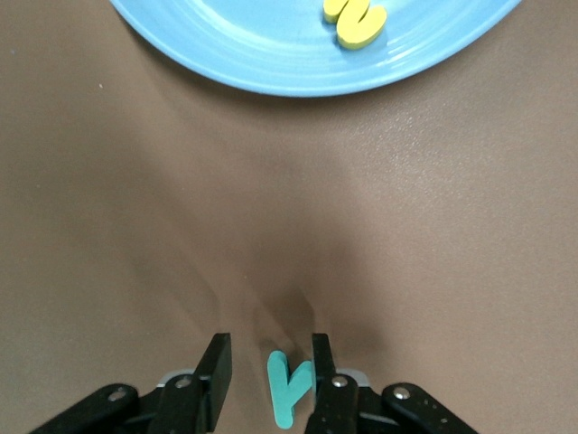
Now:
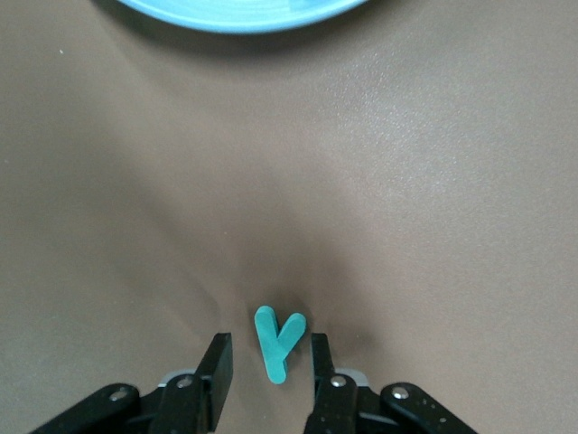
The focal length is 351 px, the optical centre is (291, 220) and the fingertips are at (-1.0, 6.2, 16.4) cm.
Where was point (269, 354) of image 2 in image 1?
[278, 400]
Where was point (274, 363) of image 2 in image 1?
[282, 409]
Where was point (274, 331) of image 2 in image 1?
[285, 378]
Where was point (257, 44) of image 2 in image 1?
[295, 106]
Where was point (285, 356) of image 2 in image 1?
[294, 404]
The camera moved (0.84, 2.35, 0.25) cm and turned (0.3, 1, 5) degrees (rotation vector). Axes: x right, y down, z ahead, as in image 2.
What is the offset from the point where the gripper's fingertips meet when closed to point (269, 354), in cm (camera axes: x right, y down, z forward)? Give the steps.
Same point in image 1: (278, 400)
Lens distortion: small
Corrected for the turn = (278, 400) rotated by (-0.3, -1, -5) degrees = (288, 403)
Disparity in y = 403 - 354 = 49 px
Pixels from centre = 403 - 220 = 183 px
Depth = (focal length · move down - pixels from centre · move ahead) / disparity = (351 · 2.35 - 183 · 0.25) / 49 = (824.85 - 45.75) / 49 = 779.1 / 49 = 15.9 cm
Right of the camera = (x - centre x) · depth / focal length = (269 - 291) · 15.9 / 351 = -1.0 cm
Down from the camera = (y - centre y) · depth / focal length = (354 - 220) · 15.9 / 351 = 6.1 cm
From the fingertips = (right, down, depth) - fingertips = (-1.0, 6.1, 15.9) - (-1.0, 6.2, 16.4) = (0.0, -0.1, -0.5) cm
Would the fingertips close on that exact spot? yes
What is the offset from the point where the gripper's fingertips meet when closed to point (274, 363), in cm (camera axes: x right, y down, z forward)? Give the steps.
Same point in image 1: (282, 409)
Lens distortion: small
Corrected for the turn = (282, 409) rotated by (-0.3, -1, -5) degrees = (292, 412)
Disparity in y = 412 - 363 = 49 px
Pixels from centre = 412 - 220 = 192 px
Depth = (focal length · move down - pixels from centre · move ahead) / disparity = (351 · 2.35 - 192 · 0.25) / 49 = (824.85 - 48) / 49 = 776.85 / 49 = 15.9 cm
Right of the camera = (x - centre x) · depth / focal length = (274 - 291) · 15.9 / 351 = -0.8 cm
Down from the camera = (y - centre y) · depth / focal length = (363 - 220) · 15.9 / 351 = 6.5 cm
From the fingertips = (right, down, depth) - fingertips = (-0.8, 6.5, 15.9) - (-1.0, 6.2, 16.4) = (0.2, 0.3, -0.5) cm
Would the fingertips close on that exact spot? yes
